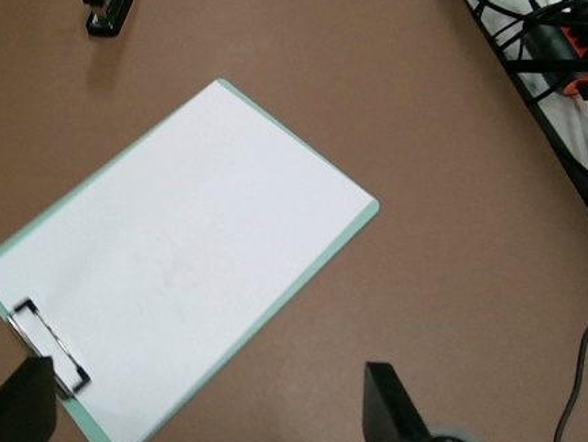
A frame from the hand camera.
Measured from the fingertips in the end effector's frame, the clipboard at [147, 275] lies 7.5 cm left, 5.5 cm down and 28.9 cm forward.
